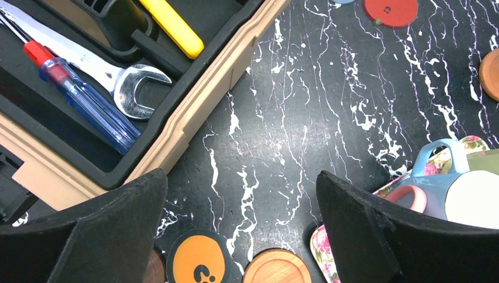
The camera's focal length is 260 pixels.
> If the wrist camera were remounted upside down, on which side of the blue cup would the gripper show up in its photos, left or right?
right
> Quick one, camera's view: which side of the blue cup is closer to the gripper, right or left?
left
